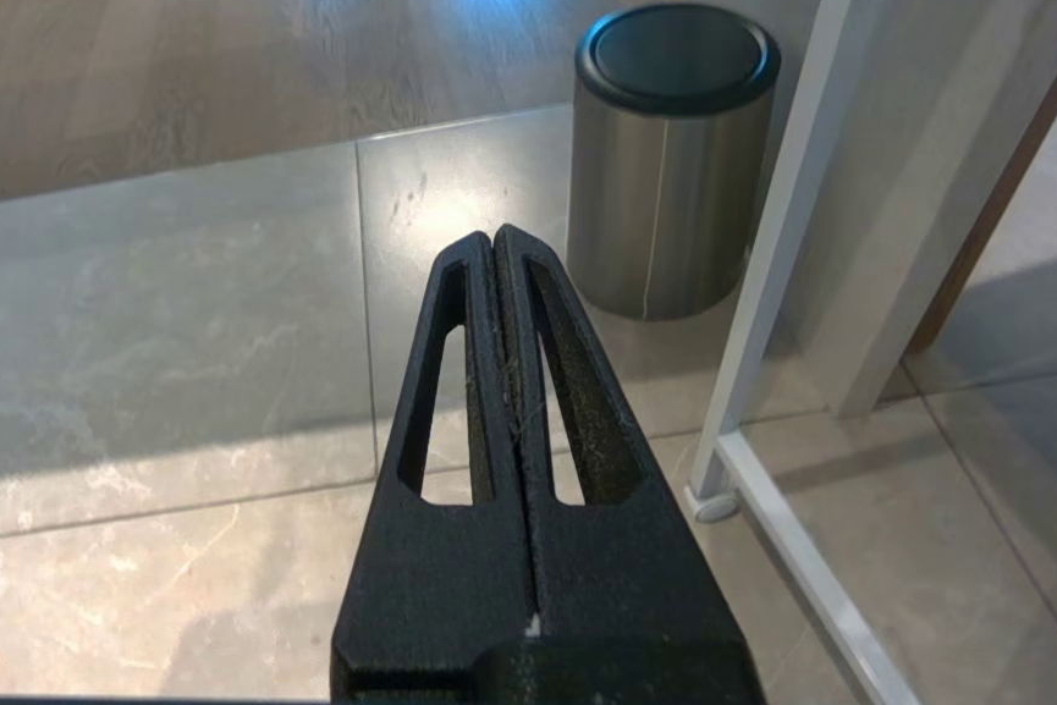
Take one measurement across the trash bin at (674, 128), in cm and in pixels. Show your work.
Real span ~ 35.3 cm
Endpoints: (665, 318), (680, 4)
Span in the image = sqrt((680 - 665)**2 + (318 - 4)**2) = 314 px
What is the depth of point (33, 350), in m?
1.031
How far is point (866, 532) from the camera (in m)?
0.752
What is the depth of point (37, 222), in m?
1.195
